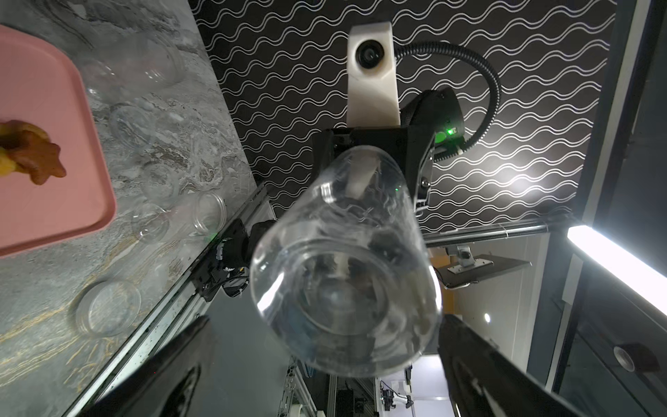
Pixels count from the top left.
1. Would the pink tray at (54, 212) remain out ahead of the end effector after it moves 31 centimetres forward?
no
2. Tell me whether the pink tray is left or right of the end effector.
left
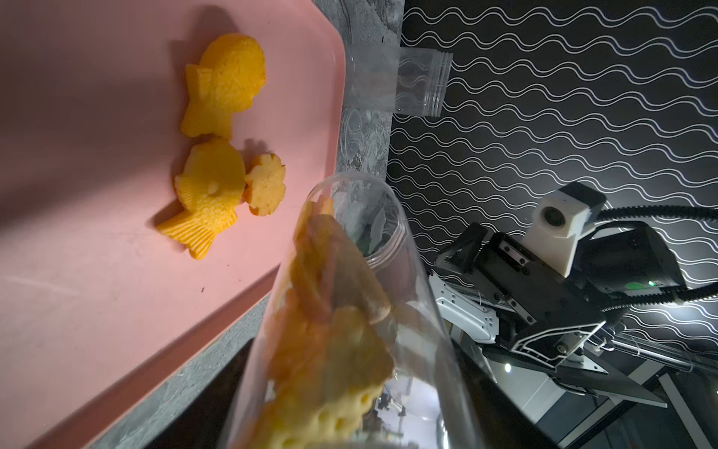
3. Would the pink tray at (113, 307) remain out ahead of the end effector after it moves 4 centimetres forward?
no
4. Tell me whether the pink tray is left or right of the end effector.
left
